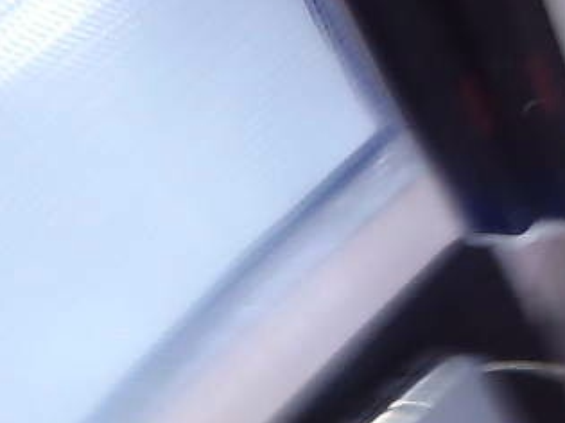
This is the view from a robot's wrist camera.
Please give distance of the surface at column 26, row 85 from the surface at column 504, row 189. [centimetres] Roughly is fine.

17 centimetres

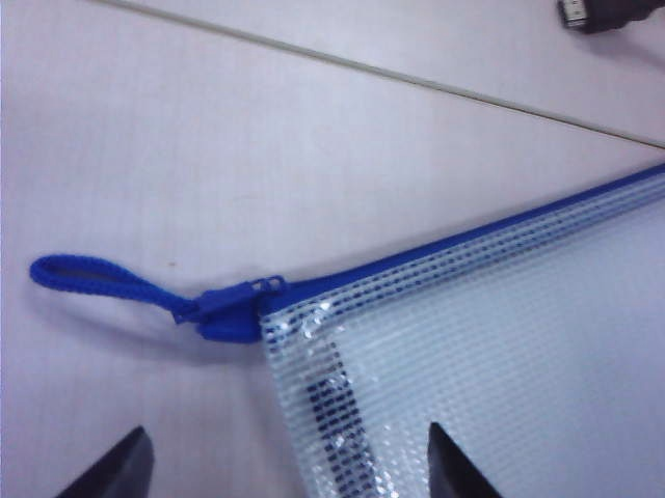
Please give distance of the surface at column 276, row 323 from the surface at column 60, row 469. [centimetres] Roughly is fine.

6 centimetres

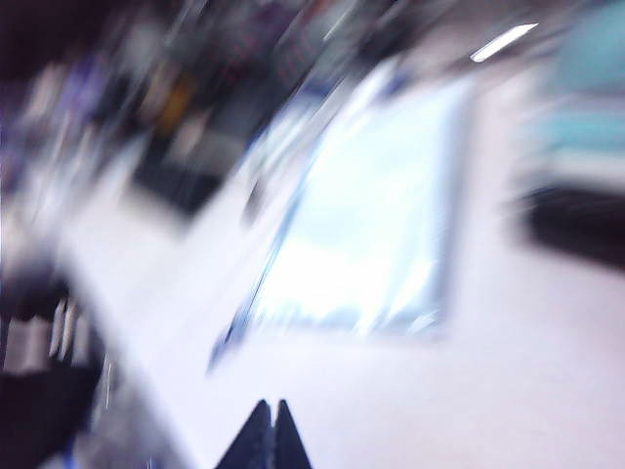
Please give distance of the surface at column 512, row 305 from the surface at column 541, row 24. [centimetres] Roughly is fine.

34 centimetres

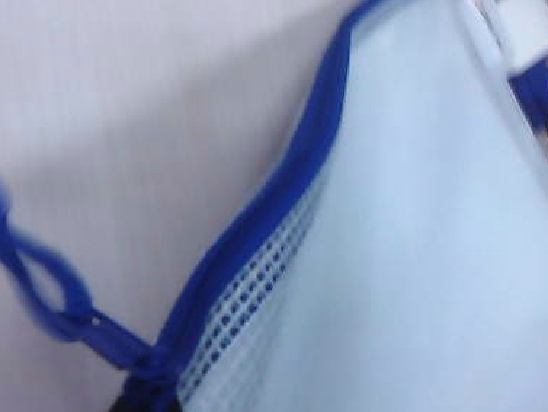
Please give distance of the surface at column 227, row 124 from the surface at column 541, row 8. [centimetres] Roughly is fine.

23 centimetres

